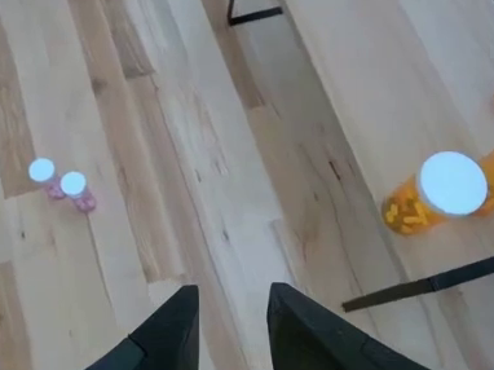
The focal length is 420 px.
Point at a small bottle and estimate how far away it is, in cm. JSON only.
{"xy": [441, 195], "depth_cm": 27.5}
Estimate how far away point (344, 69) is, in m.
0.38
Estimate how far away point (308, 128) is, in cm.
52.5
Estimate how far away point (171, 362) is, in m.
0.07
